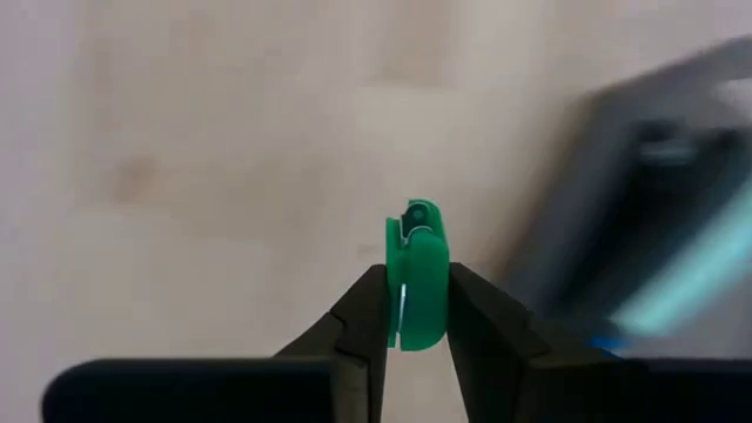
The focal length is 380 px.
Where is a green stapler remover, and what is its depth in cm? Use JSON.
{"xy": [417, 276], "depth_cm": 9.1}
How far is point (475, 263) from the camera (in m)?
0.24
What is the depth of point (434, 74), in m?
0.21
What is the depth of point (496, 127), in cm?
22.9
